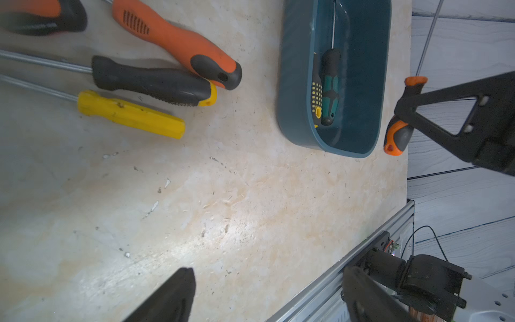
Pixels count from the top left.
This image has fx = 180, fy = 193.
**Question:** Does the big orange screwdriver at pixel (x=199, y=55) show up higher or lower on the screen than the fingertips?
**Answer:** The big orange screwdriver at pixel (x=199, y=55) is higher in the image.

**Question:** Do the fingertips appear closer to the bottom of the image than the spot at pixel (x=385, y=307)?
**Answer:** No.

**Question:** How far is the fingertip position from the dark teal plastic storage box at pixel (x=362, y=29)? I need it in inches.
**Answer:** Close to 13.4 in.

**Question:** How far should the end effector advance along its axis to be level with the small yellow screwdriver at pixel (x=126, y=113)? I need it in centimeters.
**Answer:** About 7.4 cm.

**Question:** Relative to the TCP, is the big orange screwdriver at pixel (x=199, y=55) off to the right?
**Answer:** no

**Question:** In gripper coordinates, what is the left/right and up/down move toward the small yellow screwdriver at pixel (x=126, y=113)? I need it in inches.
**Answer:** Aligning the claw with the small yellow screwdriver at pixel (x=126, y=113) in gripper coordinates takes 4.0 in to the left and 2.5 in up.

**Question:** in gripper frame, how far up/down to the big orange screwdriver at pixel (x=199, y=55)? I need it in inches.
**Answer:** The TCP, moving up or down in the gripper frame to center on the big orange screwdriver at pixel (x=199, y=55), needs to go 3.9 in up.

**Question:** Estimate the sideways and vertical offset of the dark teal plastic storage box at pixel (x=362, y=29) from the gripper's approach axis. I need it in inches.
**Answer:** Move the gripper 5.9 in to the right and 5.6 in up.

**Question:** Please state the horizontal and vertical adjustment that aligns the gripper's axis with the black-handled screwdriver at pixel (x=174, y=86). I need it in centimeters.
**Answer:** The alignment correction needed for the black-handled screwdriver at pixel (x=174, y=86) in the end effector's frame is 7.0 cm to the left and 7.8 cm up.

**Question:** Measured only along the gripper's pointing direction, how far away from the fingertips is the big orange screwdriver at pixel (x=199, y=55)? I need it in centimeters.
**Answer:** Roughly 11.1 cm.

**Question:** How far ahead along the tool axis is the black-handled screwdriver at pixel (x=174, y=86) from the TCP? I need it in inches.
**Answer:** 3.7 in along the approach axis.

